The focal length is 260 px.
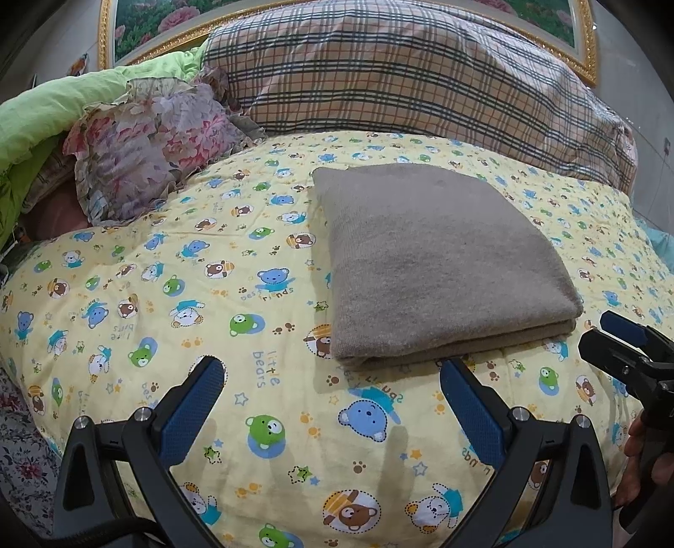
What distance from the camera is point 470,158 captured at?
449 millimetres

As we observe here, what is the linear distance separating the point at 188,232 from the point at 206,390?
26.7 cm

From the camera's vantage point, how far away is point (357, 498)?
0.104m

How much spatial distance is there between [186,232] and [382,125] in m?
0.479

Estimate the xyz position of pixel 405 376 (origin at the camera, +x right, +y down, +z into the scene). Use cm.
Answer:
(4.7, 6.0, 15.6)

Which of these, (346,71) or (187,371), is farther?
(346,71)

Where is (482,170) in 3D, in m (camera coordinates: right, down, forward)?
(0.307, -0.230, 0.430)

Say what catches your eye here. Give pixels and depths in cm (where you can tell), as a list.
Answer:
- large plaid pillow (413, 71): 40.9 cm
- green quilt (50, 110)
- grey-brown knit garment (438, 257): 16.8 cm
- floral cushion (143, 143): 31.3 cm
- yellow bear-print quilt (168, 295): 20.8 cm

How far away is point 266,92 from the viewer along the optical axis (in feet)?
1.548

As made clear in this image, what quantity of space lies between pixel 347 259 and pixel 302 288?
65 mm

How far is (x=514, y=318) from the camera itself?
0.488ft

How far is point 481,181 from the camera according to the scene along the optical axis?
12.17 inches

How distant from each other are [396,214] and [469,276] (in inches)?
2.84

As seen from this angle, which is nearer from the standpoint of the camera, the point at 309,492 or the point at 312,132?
the point at 309,492

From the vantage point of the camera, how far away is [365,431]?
13.0 centimetres

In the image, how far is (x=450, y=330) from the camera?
0.144 metres

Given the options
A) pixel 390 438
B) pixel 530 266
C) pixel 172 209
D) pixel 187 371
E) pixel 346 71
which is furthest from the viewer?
pixel 346 71

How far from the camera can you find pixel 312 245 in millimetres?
270
